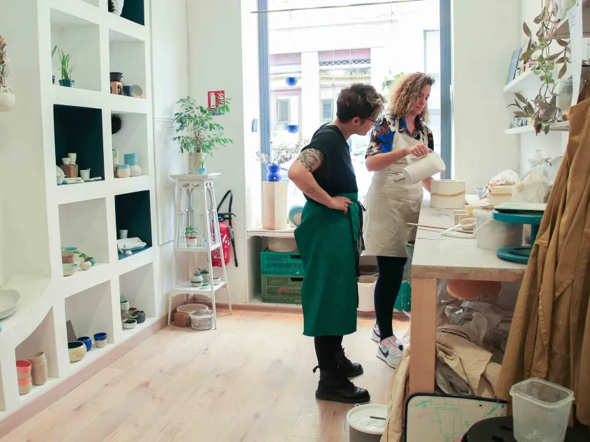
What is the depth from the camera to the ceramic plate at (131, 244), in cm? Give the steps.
Edges: (117, 246), (146, 243)
Physical span parallel to the image plane ≈ 18.2 cm
Span in the image = √((146 - 117)² + (246 - 243)²) = 29 px
Focal length ≈ 580 px
Depth = focal length · physical span / span in the image = 580 · 18.2 / 29 = 364.0 cm
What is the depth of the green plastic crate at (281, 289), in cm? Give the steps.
Edges: (260, 288), (301, 288)
Physical span parallel to the image plane ≈ 30.1 cm
Span in the image = 301 - 260 = 41 px
Depth = focal length · physical span / span in the image = 580 · 30.1 / 41 = 425.8 cm
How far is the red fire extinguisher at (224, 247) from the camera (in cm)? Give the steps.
Edges: (221, 221), (221, 266)
Physical span parallel to the image plane ≈ 33.0 cm
Span in the image = 266 - 221 = 45 px
Depth = focal length · physical span / span in the image = 580 · 33.0 / 45 = 425.3 cm
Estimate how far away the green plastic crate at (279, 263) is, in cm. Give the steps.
Edges: (260, 262), (303, 264)
Physical span parallel to the image plane ≈ 31.7 cm
Span in the image = √((303 - 260)² + (264 - 262)²) = 43 px
Depth = focal length · physical span / span in the image = 580 · 31.7 / 43 = 427.6 cm
